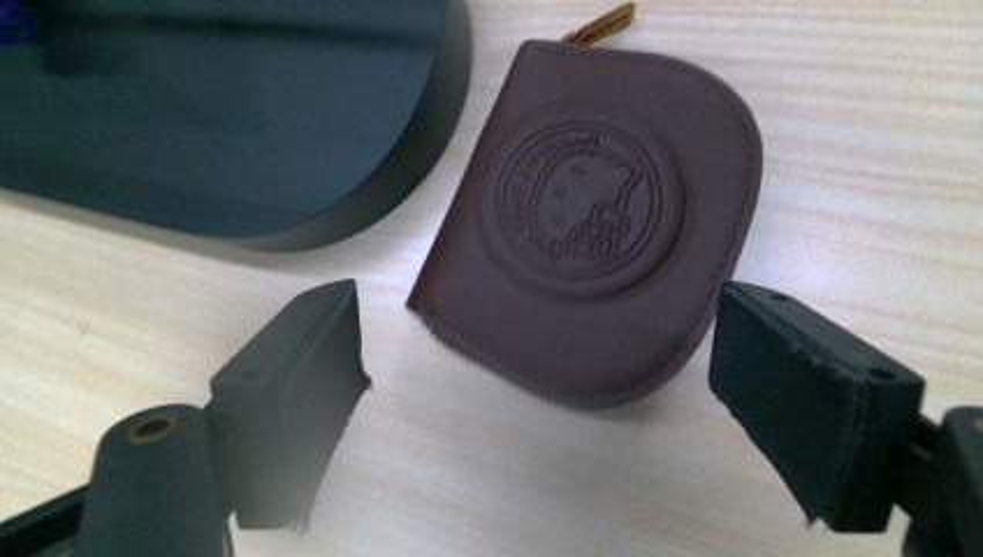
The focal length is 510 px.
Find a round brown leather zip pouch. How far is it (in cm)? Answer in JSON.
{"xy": [583, 261], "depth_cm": 14.6}
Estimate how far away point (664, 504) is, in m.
0.157
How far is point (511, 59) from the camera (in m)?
0.188
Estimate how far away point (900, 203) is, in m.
0.153
